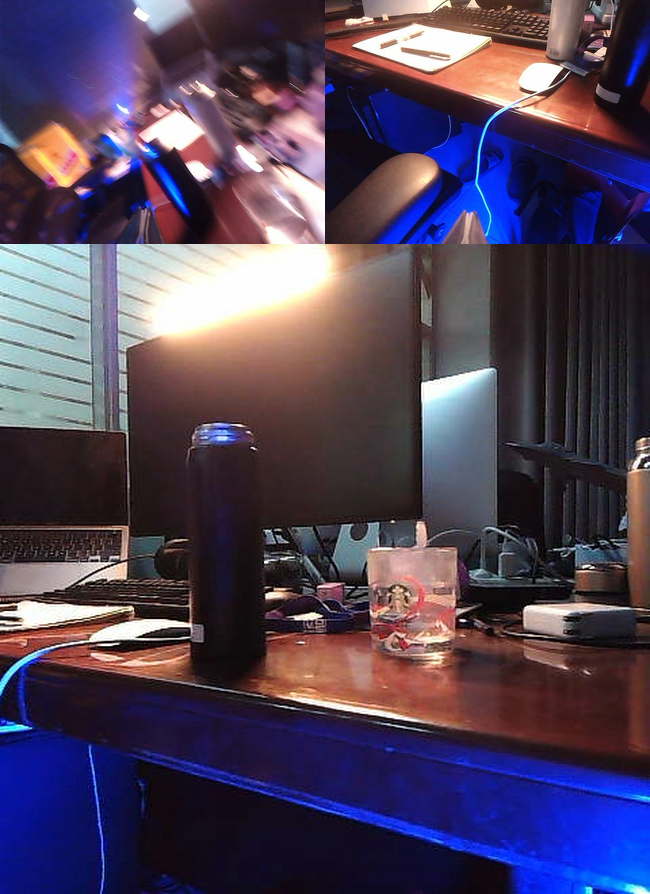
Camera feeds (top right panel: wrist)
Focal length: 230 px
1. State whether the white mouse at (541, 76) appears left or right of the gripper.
right
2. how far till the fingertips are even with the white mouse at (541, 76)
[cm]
35.1
